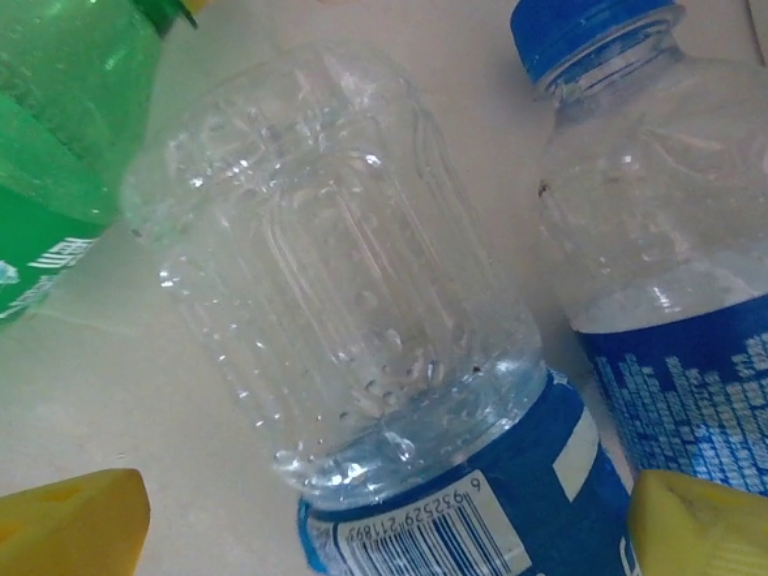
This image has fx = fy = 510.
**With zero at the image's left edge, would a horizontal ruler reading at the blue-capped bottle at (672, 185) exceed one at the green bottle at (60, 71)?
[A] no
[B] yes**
B

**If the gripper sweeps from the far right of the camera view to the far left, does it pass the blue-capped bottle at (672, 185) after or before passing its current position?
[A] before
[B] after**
A

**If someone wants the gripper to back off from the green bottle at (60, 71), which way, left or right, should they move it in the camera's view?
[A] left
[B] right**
B

